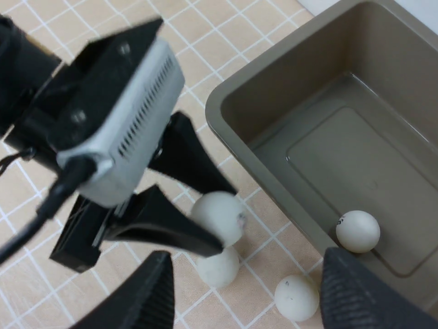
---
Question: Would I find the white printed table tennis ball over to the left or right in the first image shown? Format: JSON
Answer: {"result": "right"}

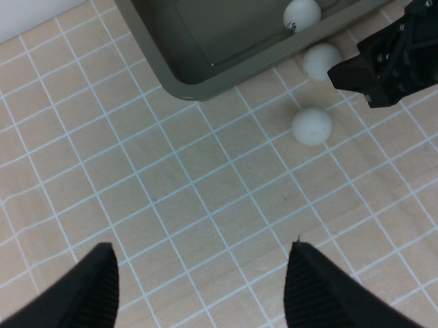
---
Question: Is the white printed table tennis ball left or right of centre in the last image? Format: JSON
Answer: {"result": "right"}

